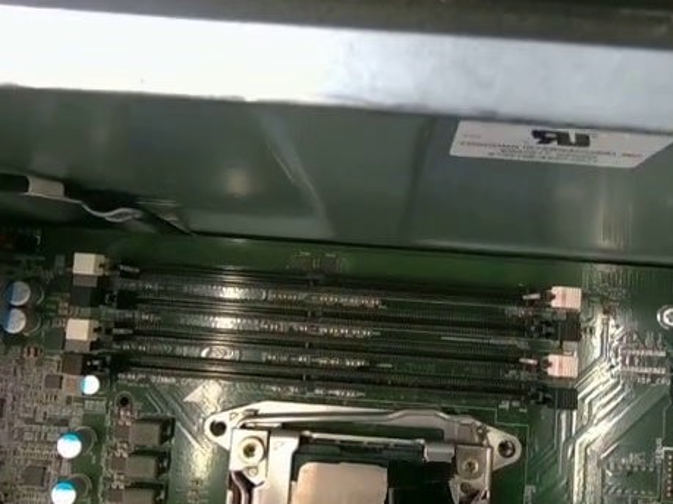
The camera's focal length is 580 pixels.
the depth at the point at column 535, row 359? (Unit: metres) Round it.

0.18 m.

What distance is the point at column 324, row 49 from the camera at? (Unit: metres) Round it.

0.05 m.

Say which is nearer to the lens: the point at column 211, row 154 or the point at column 656, row 290.

The point at column 211, row 154.

Tell me the distance from the viewpoint to the point at column 546, row 148. (Unit: metres) Round it.

0.09 m.

How far does the point at column 535, row 359 sit from the point at column 132, row 327? (Unit: metres) Round it.

0.13 m.

What is the distance between the camera and the point at column 510, row 238? (Unit: metres) Round it.

0.16 m.

